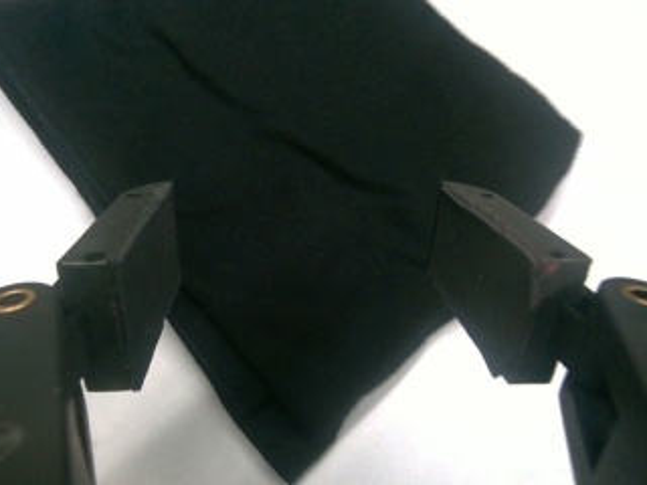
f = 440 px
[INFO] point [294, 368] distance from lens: 4.9 inches
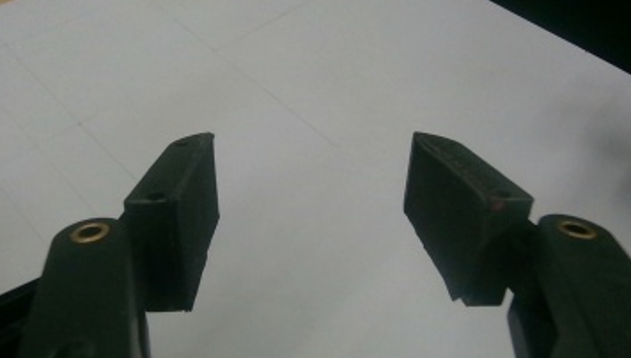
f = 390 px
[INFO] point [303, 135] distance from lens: 10.9 inches
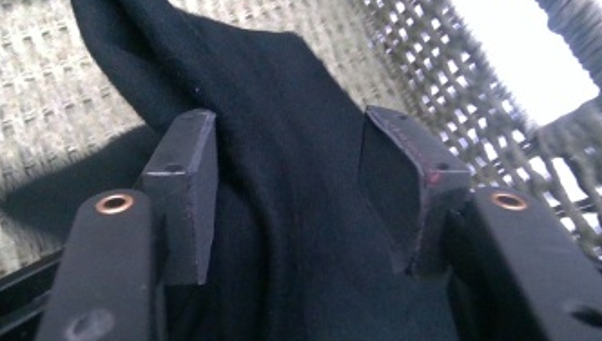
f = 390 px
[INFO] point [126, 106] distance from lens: 8.2 inches
